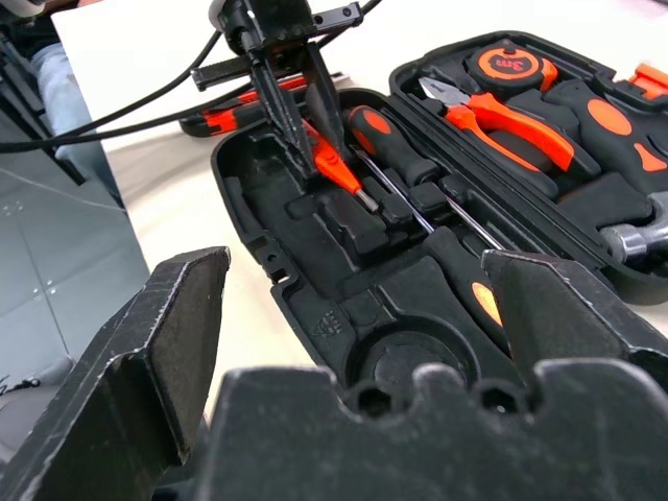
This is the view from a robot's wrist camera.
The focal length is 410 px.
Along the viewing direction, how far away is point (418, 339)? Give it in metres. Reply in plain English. In camera coordinates, point (418, 339) has a depth of 0.197 metres.
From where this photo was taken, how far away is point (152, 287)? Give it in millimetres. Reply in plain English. Point (152, 287) lies at roughly 70 millimetres from the camera.
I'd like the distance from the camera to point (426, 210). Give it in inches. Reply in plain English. The camera is separated from point (426, 210) by 9.5 inches.
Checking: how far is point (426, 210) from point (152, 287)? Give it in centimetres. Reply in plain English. The 3D distance between point (426, 210) and point (152, 287) comes to 19.4 centimetres.
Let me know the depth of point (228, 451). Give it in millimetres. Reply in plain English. Relative to the camera, point (228, 451) sits at a depth of 42 millimetres.
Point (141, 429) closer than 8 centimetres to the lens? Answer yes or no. yes
